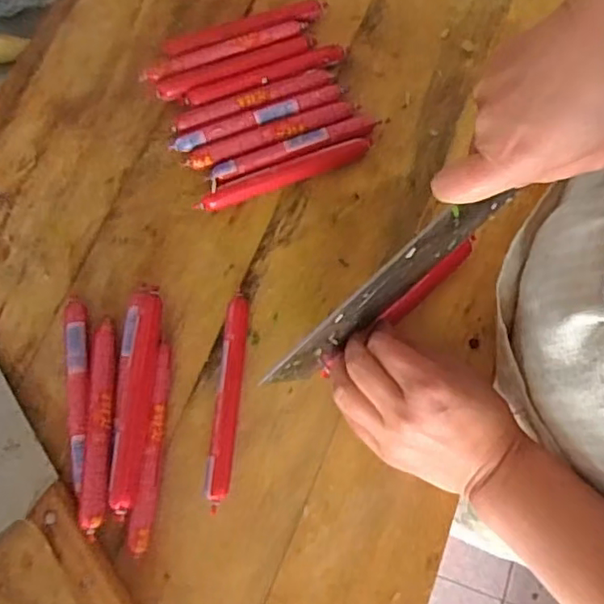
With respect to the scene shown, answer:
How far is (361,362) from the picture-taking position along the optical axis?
1.229 feet

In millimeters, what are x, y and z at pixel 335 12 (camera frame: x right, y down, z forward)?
(29, -253, 508)

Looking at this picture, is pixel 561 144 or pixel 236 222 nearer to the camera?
pixel 561 144

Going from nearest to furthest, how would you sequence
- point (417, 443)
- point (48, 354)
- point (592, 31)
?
point (592, 31)
point (417, 443)
point (48, 354)

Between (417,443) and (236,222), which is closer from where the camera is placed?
(417,443)

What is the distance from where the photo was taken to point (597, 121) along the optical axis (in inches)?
10.59

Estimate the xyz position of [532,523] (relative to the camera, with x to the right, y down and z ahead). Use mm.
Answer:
(128, 122, 337)

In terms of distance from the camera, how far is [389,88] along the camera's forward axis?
0.49 metres

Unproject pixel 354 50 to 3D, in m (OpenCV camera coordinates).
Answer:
(0.045, -0.215, 0.499)

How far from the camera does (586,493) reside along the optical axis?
33.7cm

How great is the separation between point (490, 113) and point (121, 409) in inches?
11.53

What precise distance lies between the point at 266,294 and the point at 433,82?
0.23 meters

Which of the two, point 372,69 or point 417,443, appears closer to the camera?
point 417,443

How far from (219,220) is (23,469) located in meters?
0.21

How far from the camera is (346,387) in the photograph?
378 millimetres

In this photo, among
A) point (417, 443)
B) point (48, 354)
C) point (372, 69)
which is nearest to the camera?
point (417, 443)

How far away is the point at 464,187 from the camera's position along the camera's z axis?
30.5 cm

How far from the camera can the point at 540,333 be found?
0.36 metres

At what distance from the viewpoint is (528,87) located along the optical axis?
27.8cm

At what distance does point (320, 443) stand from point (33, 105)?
1.149ft

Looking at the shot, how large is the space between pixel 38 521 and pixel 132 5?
41.0 cm

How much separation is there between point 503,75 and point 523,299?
162 millimetres

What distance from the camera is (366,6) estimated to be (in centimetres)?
51.5
